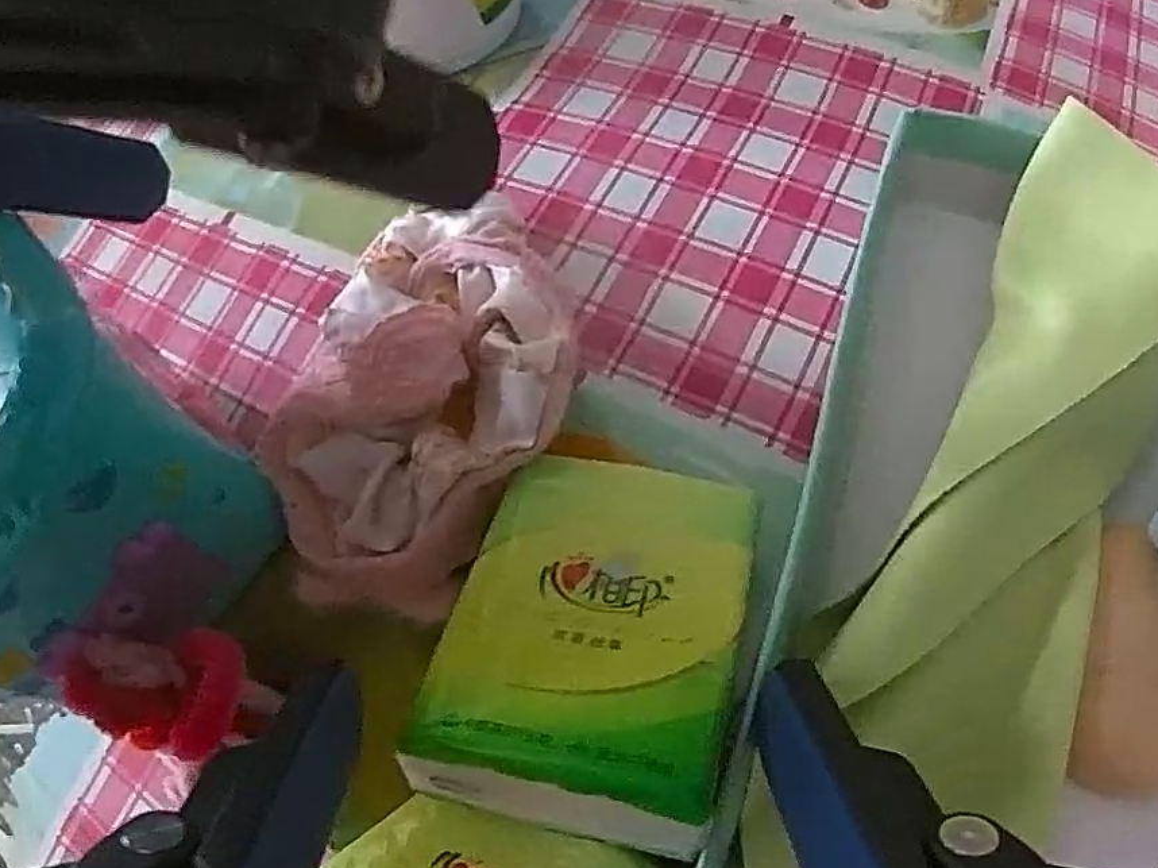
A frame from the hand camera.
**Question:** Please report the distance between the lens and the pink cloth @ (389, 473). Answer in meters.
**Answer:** approx. 0.16 m

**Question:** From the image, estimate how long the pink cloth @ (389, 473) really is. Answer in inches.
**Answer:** approx. 4 in

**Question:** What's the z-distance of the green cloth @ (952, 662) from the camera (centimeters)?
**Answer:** approx. 13 cm

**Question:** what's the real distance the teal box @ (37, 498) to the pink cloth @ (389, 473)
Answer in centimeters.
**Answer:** approx. 7 cm

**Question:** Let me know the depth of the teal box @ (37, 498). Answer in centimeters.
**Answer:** approx. 11 cm

